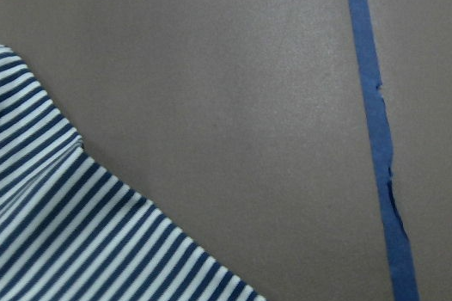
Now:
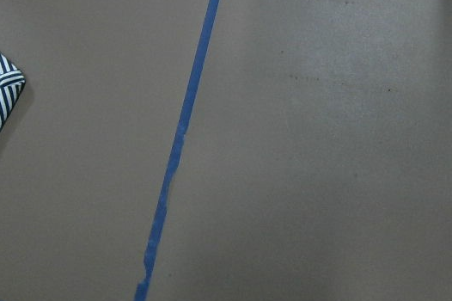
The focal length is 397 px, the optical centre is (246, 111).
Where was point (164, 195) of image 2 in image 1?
[387, 212]
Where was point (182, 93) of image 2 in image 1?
[341, 24]
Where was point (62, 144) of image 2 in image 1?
[137, 168]
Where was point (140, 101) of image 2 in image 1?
[268, 53]
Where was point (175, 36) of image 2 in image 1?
out of view
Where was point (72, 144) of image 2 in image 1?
[159, 163]
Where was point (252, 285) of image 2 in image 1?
out of view
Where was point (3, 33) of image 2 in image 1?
out of view
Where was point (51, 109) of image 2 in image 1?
[94, 107]
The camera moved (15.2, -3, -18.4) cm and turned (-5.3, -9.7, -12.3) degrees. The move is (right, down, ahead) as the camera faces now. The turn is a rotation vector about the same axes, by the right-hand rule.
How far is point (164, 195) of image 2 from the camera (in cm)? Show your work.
Same point in image 1: (387, 212)
Lens distortion: small
With the camera's turn undone = (387, 212) rotated by (5.3, 9.7, 12.3) degrees = (440, 216)
Disparity in x = 440 - 164 = 276 px
Pixels from centre = 440 - 246 = 194 px
Depth = (focal length * move right - pixels from centre * move ahead) / disparity = (397 * 15.2 - 194 * (-18.4)) / 276 = (6034.4 - (-3569.6)) / 276 = 9604 / 276 = 34.8 cm
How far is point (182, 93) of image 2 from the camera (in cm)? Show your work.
Same point in image 1: (341, 24)
Lens distortion: small
With the camera's turn undone = (341, 24) rotated by (5.3, 9.7, 12.3) degrees = (441, 10)
Disparity in x = 441 - 182 = 259 px
Pixels from centre = 441 - 246 = 195 px
Depth = (focal length * move right - pixels from centre * move ahead) / disparity = (397 * 15.2 - 195 * (-18.4)) / 259 = (6034.4 - (-3588)) / 259 = 9622.4 / 259 = 37.2 cm
